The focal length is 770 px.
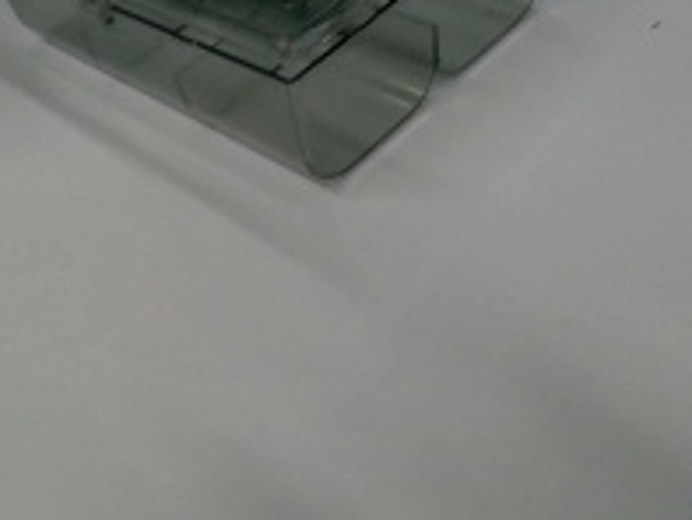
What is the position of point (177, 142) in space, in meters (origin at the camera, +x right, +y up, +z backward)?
(-0.061, 0.043, -0.274)

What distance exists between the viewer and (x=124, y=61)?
28.2 centimetres

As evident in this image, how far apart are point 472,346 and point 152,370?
88 mm

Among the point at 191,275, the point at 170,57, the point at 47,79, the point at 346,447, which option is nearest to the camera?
the point at 346,447

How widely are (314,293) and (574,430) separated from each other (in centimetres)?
7.8

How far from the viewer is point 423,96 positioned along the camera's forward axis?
0.266 meters

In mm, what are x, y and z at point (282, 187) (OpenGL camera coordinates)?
(-21, 23, -250)

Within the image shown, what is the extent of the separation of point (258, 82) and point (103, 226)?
74 millimetres

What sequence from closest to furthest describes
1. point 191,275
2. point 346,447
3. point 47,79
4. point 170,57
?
1. point 346,447
2. point 191,275
3. point 170,57
4. point 47,79

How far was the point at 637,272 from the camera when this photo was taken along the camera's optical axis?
0.687 feet

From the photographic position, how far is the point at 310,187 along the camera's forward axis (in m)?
0.248

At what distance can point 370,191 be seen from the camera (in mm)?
243

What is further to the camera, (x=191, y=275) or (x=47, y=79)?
(x=47, y=79)

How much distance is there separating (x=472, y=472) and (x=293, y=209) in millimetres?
102

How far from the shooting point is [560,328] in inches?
7.93

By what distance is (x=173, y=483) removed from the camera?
187 millimetres

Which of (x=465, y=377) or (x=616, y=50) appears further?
(x=616, y=50)

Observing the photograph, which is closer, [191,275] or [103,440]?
[103,440]

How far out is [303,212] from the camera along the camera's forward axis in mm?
241

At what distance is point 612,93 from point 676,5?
51 millimetres

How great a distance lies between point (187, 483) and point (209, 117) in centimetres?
13.3

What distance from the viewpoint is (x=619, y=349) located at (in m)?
0.195

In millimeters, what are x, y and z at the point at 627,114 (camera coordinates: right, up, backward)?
(85, 44, -248)
